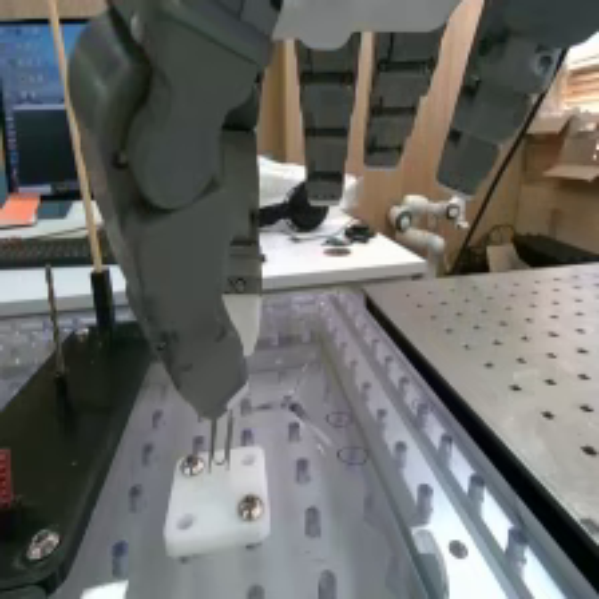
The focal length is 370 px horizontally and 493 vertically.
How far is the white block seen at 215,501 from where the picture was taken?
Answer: 145 millimeters
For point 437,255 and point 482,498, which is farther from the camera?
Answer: point 437,255
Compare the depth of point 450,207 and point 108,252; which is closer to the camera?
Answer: point 108,252
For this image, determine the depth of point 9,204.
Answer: 889 millimeters
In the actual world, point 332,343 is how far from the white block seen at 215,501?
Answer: 148 millimeters
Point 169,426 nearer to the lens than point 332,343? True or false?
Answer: true
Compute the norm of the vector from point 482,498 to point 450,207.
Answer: 2683 millimeters
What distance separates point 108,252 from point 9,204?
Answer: 350 millimeters
